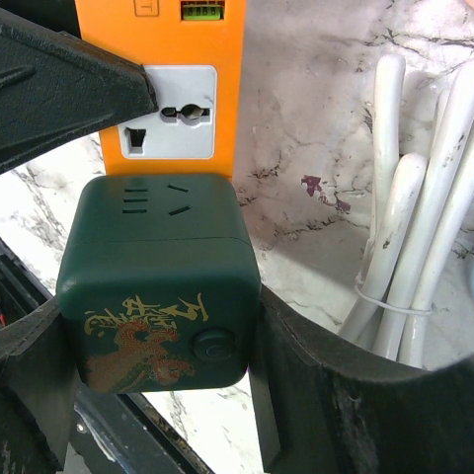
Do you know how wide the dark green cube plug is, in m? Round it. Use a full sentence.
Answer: The dark green cube plug is roughly 0.05 m across.
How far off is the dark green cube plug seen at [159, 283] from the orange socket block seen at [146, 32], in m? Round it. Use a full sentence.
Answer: The distance from the orange socket block seen at [146, 32] to the dark green cube plug seen at [159, 283] is 0.07 m.
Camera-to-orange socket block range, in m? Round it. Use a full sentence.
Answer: The distance from the camera to the orange socket block is 0.11 m.
